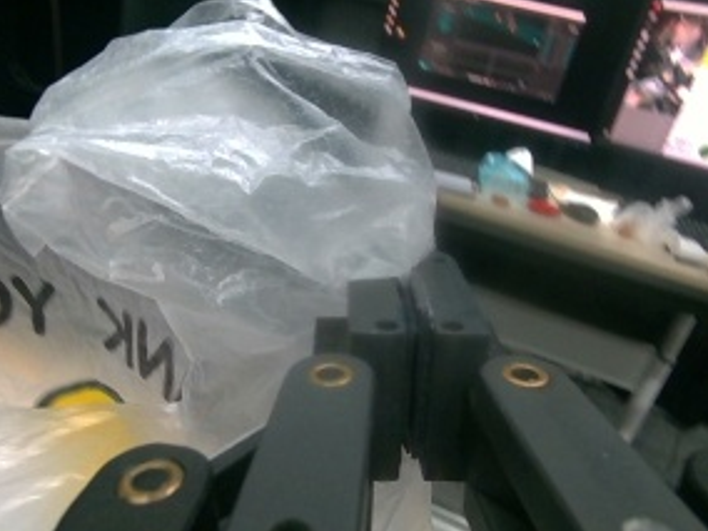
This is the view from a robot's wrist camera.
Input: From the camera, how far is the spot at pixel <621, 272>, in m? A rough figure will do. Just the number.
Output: 1.0
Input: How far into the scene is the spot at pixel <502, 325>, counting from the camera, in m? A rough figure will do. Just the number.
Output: 1.7
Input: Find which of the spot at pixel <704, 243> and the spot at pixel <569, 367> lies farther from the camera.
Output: spot at pixel <569, 367>
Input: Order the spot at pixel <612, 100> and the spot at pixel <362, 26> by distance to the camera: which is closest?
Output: spot at pixel <612, 100>
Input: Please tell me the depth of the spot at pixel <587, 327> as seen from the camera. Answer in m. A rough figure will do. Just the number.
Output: 1.6
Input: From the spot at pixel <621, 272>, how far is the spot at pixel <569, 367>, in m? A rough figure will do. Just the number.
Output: 0.7
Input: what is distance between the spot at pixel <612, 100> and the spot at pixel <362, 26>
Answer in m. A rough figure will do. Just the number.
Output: 0.8
